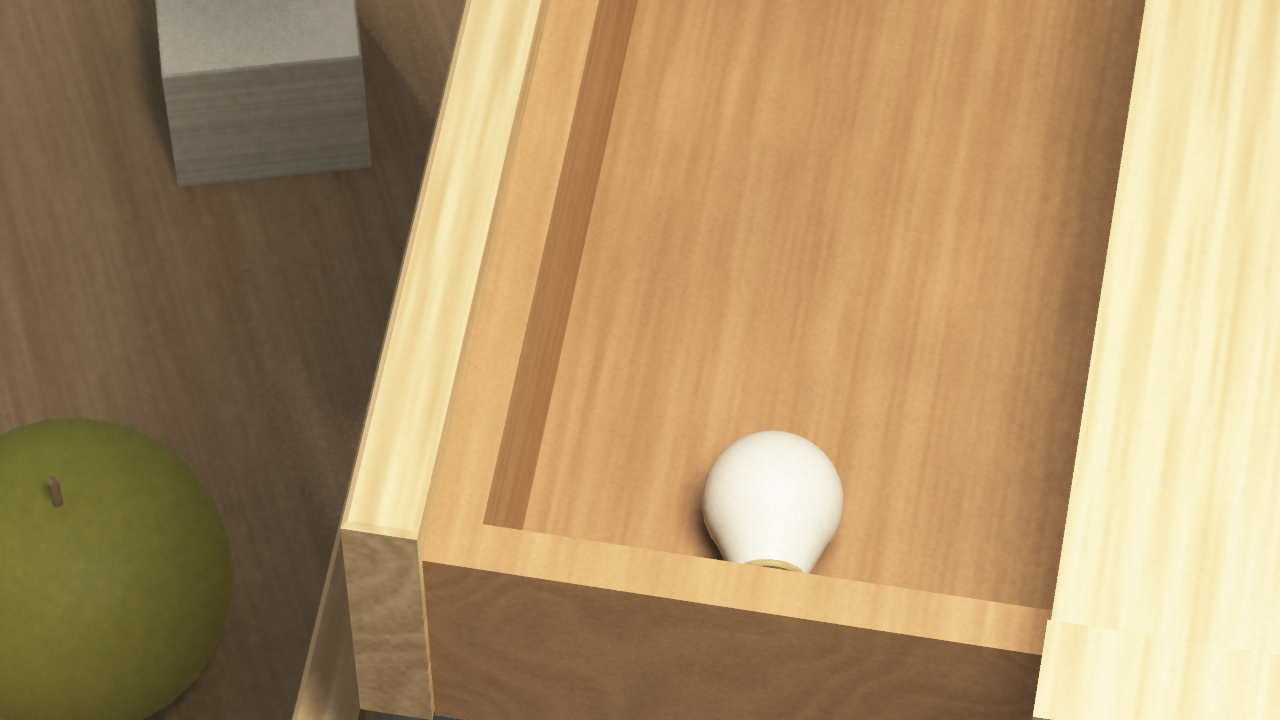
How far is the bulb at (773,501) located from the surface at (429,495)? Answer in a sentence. The 3D distance between the bulb at (773,501) and the surface at (429,495) comes to 6.7 centimeters.
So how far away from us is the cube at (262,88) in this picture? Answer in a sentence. The cube at (262,88) is at a depth of 125.8 centimeters.
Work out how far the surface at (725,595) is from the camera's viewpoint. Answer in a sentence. The z-distance from the camera to the surface at (725,595) is 78.1 centimeters.
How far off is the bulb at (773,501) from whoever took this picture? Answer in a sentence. The distance from the camera to the bulb at (773,501) comes out to 82.0 centimeters.
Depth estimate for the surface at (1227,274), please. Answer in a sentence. From the viewpoint of this photo, the surface at (1227,274) is 77.6 centimeters away.
